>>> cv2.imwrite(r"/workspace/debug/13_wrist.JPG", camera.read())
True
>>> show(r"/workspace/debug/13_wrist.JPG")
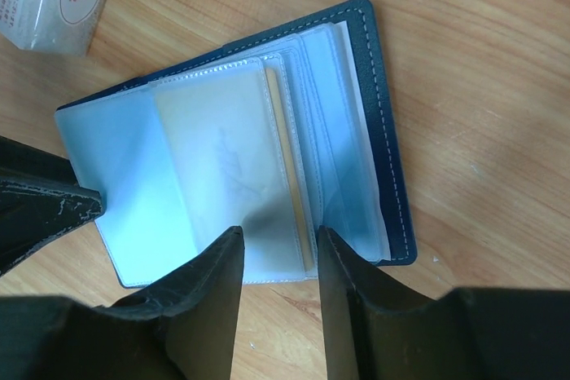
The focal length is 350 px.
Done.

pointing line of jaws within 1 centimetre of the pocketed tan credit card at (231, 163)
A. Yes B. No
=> B
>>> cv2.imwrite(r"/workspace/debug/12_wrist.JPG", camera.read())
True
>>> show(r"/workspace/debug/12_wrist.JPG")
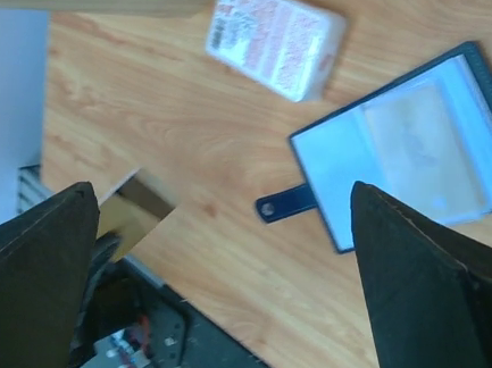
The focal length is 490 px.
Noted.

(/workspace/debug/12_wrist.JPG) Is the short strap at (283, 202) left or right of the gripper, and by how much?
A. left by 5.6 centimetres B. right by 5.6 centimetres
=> B
